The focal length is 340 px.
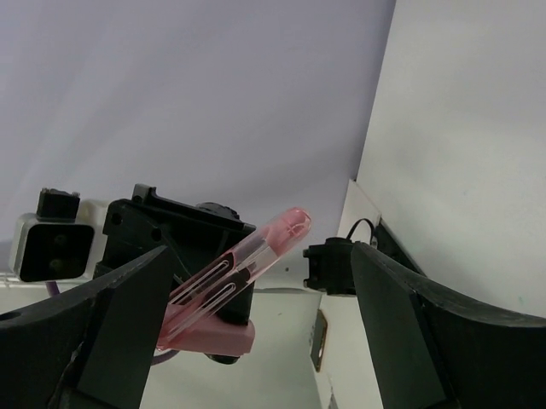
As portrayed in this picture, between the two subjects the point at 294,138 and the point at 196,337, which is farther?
the point at 294,138

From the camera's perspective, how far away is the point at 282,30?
0.625m

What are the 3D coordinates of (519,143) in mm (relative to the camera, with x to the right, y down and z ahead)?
(240, -62, 327)

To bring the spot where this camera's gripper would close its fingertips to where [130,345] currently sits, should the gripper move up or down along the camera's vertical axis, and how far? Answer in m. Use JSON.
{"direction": "down", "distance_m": 0.024}

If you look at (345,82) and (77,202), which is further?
(345,82)

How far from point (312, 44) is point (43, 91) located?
0.511m

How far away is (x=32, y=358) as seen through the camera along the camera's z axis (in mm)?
63

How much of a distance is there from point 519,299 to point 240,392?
0.939m

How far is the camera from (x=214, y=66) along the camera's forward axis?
643 mm

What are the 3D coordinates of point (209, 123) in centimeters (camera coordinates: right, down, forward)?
(-13.4, -17.2, 69.1)

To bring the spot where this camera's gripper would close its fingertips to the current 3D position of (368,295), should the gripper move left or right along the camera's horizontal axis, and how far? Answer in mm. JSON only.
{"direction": "right", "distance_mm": 40}

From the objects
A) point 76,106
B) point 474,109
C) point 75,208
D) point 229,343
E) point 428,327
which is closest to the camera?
point 428,327

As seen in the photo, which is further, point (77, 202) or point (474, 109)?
point (474, 109)

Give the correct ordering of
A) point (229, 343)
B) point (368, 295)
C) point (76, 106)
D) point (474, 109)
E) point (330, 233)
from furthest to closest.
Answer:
1. point (330, 233)
2. point (76, 106)
3. point (474, 109)
4. point (229, 343)
5. point (368, 295)

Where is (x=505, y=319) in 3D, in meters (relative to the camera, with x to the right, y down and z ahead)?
(0.045, 0.022, 0.065)

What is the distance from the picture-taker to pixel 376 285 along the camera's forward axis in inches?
4.49

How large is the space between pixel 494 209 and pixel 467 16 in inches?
9.66

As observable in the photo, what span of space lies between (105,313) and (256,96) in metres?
0.639

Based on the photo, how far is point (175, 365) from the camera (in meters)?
0.975

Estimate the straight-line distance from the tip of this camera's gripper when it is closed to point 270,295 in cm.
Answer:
78.4

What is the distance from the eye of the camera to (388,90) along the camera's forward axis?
61.7 centimetres

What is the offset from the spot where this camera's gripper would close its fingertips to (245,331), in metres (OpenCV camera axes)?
(-0.008, 0.037, 0.003)

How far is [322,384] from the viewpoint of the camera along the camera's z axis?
90.9cm

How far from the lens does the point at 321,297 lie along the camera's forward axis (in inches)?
36.77

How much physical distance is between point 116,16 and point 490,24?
57.0 centimetres

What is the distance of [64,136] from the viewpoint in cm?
66.2

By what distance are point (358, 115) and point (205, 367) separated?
82.1cm
